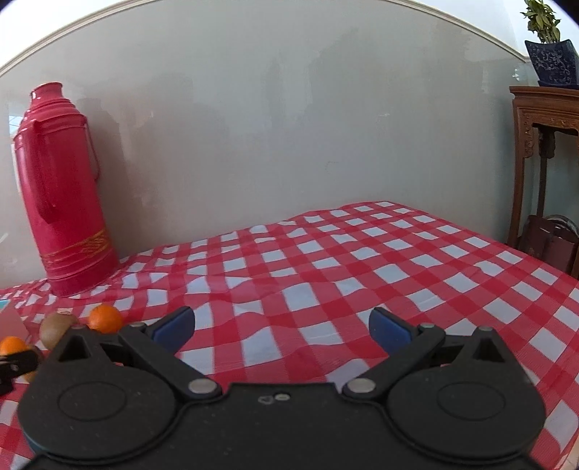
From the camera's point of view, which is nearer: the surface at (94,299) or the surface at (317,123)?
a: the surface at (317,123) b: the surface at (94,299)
b
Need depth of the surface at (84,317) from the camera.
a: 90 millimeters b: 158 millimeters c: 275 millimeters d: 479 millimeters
c
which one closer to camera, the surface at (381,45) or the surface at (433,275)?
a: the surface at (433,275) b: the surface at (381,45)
a
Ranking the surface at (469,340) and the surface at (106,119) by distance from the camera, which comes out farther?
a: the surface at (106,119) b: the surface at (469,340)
a
